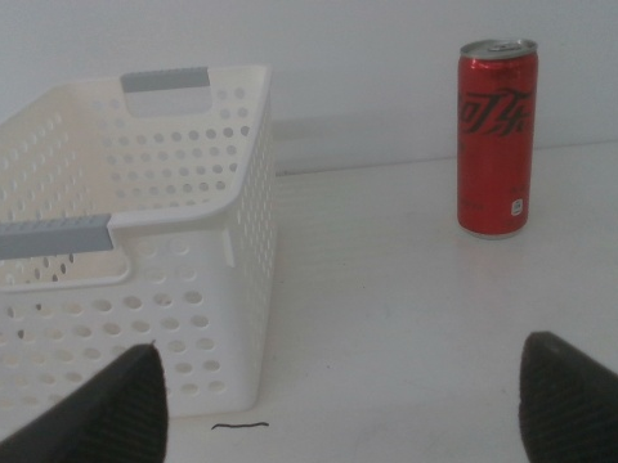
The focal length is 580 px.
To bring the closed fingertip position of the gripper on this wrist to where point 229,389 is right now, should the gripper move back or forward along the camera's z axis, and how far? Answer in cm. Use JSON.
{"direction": "forward", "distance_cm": 20.4}

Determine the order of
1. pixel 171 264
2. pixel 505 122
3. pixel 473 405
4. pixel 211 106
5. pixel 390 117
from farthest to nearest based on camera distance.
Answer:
pixel 390 117 → pixel 211 106 → pixel 505 122 → pixel 473 405 → pixel 171 264

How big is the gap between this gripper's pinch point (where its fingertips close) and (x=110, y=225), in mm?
166

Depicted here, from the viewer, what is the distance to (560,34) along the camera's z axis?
1.861 ft

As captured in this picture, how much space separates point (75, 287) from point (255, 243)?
0.11 metres

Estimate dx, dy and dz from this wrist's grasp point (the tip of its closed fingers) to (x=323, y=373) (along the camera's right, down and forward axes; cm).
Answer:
(0.2, 5.8, 24.6)

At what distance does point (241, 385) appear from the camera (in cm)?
32.6

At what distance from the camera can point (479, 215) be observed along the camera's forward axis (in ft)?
1.50

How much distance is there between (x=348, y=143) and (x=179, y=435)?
378 mm

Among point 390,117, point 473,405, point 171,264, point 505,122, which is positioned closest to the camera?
point 171,264

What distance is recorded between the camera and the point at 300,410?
1.114 ft

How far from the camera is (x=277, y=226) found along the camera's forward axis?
52.8cm

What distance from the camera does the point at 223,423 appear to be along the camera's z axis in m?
0.34

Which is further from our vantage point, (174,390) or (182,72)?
(182,72)

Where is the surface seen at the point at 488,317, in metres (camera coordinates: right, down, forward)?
(0.121, 0.058, 0.392)

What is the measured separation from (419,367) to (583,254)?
0.17m

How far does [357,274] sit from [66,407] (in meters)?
0.37

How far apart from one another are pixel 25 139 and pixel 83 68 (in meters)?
0.18

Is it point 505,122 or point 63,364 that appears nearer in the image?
point 63,364

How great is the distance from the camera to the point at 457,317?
1.300 feet

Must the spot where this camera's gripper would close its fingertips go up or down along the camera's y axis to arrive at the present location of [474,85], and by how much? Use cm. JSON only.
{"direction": "up", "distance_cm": 13.3}

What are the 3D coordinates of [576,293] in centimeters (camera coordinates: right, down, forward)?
(18.5, 4.3, 40.1)

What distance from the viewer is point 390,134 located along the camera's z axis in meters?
0.62

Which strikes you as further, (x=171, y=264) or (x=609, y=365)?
(x=609, y=365)

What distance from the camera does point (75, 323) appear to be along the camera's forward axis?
0.29 meters

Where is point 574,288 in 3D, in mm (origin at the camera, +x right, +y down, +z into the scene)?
(187, 40, 406)

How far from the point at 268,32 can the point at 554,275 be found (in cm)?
33.9
